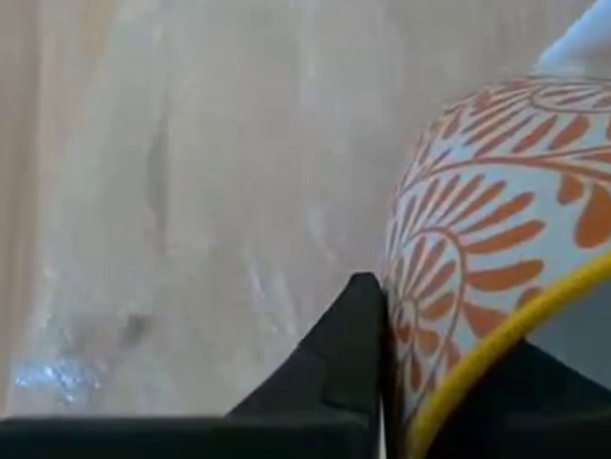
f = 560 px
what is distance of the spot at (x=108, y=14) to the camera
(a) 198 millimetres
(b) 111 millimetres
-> a
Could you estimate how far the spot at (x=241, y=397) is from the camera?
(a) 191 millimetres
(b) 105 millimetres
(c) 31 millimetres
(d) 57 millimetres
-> a
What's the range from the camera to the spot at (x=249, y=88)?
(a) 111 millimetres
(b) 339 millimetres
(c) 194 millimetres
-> c
